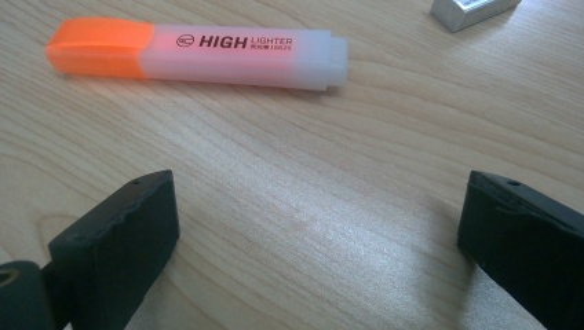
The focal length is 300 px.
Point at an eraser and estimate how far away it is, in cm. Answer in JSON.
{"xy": [459, 14], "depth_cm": 13.4}
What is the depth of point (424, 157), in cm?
11.0
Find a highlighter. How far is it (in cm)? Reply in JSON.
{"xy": [98, 46], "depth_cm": 11.7}
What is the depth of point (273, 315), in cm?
8.6
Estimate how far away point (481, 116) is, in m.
0.118
